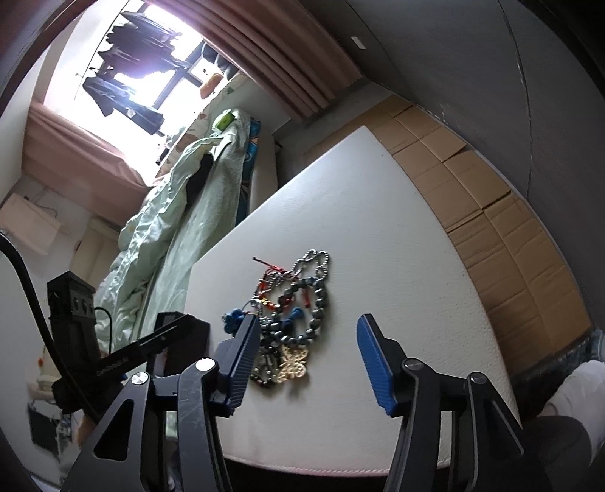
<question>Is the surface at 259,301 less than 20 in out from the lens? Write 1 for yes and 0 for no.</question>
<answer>1</answer>
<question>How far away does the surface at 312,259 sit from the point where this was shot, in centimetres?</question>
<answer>Maybe 23.4 cm.</answer>
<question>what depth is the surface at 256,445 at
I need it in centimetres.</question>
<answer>Estimated at 17.0 cm.</answer>
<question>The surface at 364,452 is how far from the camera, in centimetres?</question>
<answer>Its depth is about 11.4 cm.</answer>
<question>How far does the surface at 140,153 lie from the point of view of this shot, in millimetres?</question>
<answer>Depth: 1829 mm.</answer>
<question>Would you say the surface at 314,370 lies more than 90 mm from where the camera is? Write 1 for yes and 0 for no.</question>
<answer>1</answer>
